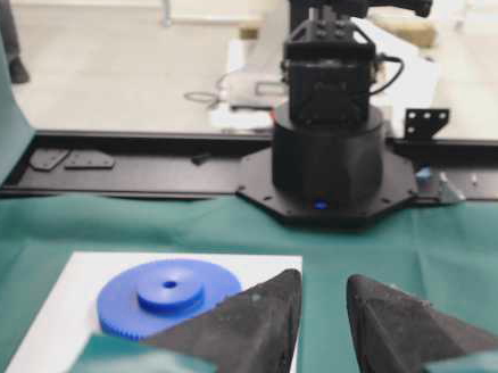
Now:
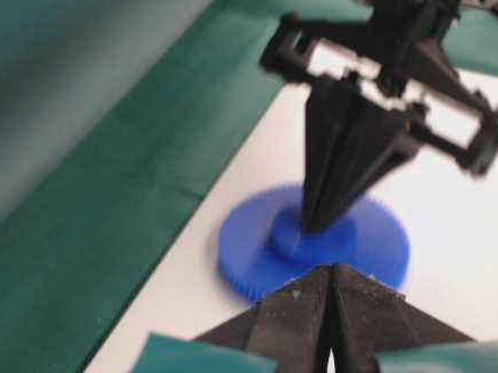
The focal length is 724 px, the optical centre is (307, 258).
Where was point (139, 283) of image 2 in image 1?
out of view
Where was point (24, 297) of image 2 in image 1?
out of view
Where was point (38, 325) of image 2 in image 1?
out of view
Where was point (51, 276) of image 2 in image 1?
out of view
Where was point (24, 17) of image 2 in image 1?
out of view
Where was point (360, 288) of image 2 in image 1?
on the gripper
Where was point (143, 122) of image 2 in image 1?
out of view
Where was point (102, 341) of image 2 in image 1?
out of view
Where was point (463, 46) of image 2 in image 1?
[215, 231]
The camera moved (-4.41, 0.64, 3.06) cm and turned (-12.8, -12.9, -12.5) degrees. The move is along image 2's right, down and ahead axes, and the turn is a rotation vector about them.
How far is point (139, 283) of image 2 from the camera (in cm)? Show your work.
Same point in image 1: out of view, so can't triangulate
Estimated depth ≈ 38.8 cm
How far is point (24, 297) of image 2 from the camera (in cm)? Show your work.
Same point in image 1: out of view, so can't triangulate
Estimated depth ≈ 37.7 cm
